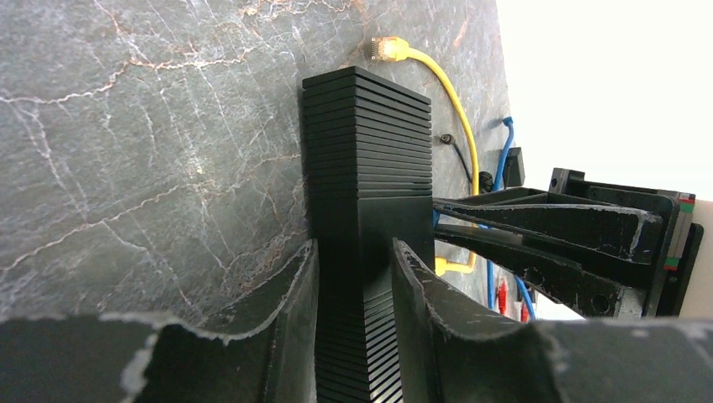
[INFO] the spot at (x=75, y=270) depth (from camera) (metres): 0.083
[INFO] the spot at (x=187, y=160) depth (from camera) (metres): 0.109
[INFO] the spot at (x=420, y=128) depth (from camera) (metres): 0.192
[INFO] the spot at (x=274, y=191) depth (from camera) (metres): 0.140
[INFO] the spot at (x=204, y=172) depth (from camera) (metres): 0.114
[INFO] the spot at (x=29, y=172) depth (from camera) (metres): 0.077
